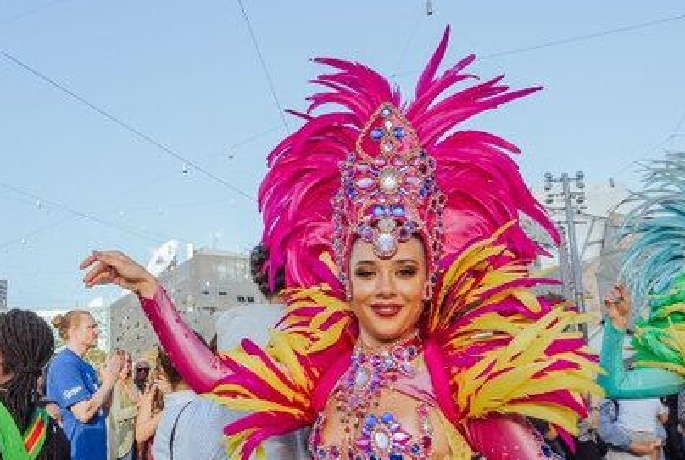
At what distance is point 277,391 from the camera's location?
79.3 inches

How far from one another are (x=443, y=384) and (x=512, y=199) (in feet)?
2.31

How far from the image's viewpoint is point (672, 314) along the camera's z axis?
12.1ft

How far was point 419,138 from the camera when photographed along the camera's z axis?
2.34 m

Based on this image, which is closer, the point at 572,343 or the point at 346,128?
the point at 572,343

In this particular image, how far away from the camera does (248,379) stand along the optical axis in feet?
6.65

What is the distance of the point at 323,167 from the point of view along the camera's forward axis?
8.10 feet

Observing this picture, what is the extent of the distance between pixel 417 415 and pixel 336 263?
53cm

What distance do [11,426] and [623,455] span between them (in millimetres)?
5945

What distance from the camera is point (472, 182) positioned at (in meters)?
2.35

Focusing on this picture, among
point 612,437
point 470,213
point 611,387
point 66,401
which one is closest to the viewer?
point 470,213

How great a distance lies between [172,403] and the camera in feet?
11.2

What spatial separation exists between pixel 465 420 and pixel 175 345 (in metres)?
0.92

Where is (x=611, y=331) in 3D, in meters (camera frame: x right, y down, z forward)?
(1.12, 0.45, 3.26)

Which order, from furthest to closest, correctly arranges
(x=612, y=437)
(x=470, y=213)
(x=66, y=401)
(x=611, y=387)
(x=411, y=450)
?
(x=612, y=437) → (x=66, y=401) → (x=611, y=387) → (x=470, y=213) → (x=411, y=450)

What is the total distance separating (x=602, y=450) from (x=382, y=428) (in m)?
5.71

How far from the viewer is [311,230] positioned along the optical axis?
2.45 metres

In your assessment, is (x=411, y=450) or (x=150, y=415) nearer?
(x=411, y=450)

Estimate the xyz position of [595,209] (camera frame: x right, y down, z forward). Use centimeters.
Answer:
(1173, -78, 3685)

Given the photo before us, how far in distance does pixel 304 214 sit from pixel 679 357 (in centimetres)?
204

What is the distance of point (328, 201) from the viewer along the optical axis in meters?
2.48

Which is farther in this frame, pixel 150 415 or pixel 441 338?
pixel 150 415

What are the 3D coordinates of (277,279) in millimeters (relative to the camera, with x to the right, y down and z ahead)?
(-248, 185, 2645)
